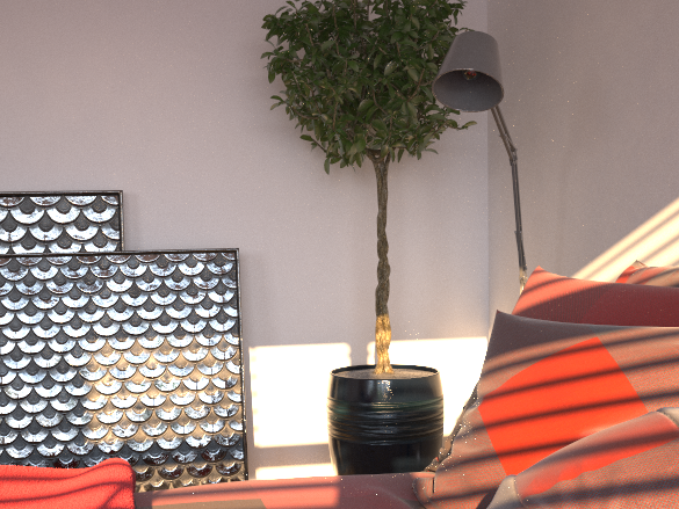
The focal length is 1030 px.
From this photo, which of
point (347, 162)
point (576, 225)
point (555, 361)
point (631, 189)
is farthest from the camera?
point (347, 162)

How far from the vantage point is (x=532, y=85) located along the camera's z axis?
3.87 metres

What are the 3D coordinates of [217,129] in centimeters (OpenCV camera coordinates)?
(-48, -49, 403)

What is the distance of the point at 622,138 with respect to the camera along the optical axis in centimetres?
324

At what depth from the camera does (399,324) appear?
4225 millimetres

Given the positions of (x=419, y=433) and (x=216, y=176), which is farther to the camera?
(x=216, y=176)

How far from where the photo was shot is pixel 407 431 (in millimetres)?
3637

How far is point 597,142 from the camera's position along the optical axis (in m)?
3.40

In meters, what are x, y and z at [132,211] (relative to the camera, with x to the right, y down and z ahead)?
(-0.80, -0.17, 3.96)

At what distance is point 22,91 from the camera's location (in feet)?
12.6

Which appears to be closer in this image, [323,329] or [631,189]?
[631,189]

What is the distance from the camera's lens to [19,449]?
3.63 m

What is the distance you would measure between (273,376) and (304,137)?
0.96 metres

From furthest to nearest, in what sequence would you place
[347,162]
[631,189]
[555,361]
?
[347,162] → [631,189] → [555,361]

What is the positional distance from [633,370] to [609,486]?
2.08 feet

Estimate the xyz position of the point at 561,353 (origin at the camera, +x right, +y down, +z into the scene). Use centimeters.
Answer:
(44, 20, 207)

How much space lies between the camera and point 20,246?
148 inches

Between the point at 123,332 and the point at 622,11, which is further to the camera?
the point at 123,332

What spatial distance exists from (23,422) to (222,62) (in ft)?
5.14

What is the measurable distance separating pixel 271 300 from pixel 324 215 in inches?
16.0

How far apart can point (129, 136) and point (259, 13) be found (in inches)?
27.6

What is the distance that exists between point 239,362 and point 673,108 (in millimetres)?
1782

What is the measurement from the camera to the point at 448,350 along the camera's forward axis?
4278 millimetres
